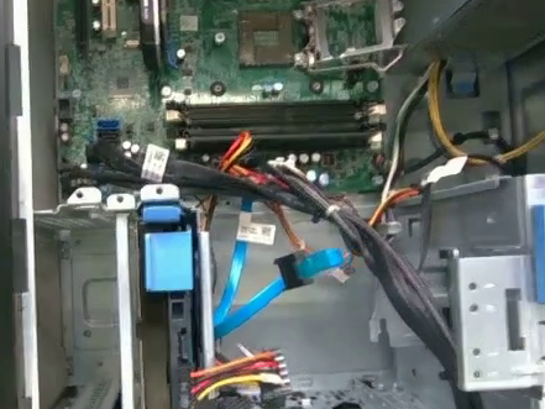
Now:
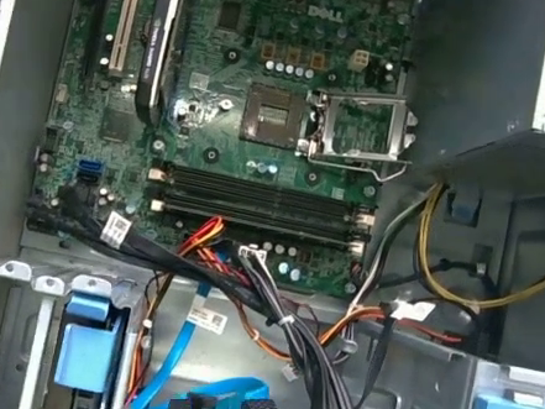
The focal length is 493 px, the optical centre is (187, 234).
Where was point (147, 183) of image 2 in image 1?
[166, 127]
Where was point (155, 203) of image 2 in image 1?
[178, 142]
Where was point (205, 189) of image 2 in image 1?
[221, 120]
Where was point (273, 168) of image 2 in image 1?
[278, 86]
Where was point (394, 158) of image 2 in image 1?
[390, 46]
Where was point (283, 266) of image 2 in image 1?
[311, 174]
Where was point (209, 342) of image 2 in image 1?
[259, 266]
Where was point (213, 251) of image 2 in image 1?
[246, 168]
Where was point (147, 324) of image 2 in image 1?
hidden
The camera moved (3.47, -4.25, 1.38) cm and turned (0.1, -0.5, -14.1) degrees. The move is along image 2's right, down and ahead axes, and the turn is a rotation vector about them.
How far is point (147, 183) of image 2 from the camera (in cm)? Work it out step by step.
Same point in image 1: (166, 127)
Lens distortion: small
Corrected for the turn = (166, 127) rotated by (-0.1, 0.5, 14.1) degrees = (197, 127)
Shift in y = 127 - 183 = -56 px
Pixels from centre = 127 - 234 = -107 px
Depth = (focal length * move down - pixels from centre * move ahead) / shift = (493 * (-4.25) - (-107) * 1.38) / (-56) = (-2095.25 - (-147.66)) / (-56) = -1947.59 / (-56) = 34.8 cm
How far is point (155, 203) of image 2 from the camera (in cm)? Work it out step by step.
Same point in image 1: (178, 142)
Lens distortion: small
Corrected for the turn = (178, 142) rotated by (-0.1, 0.5, 14.1) degrees = (205, 144)
Shift in y = 144 - 203 = -59 px
Pixels from centre = 144 - 234 = -90 px
Depth = (focal length * move down - pixels from centre * move ahead) / shift = (493 * (-4.25) - (-90) * 1.38) / (-59) = (-2095.25 - (-124.2)) / (-59) = -1971.05 / (-59) = 33.4 cm
